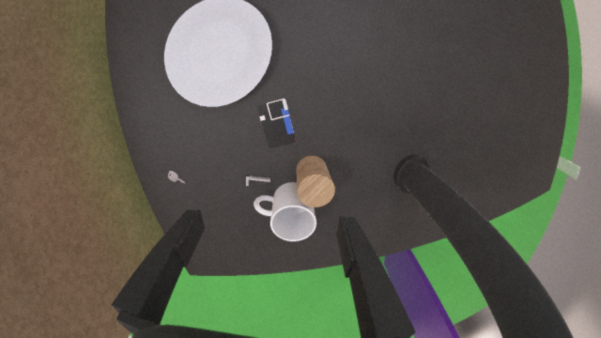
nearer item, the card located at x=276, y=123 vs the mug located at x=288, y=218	card
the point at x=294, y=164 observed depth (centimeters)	42.8
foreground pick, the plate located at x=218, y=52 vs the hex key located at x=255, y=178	plate
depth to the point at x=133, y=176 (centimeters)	55.6
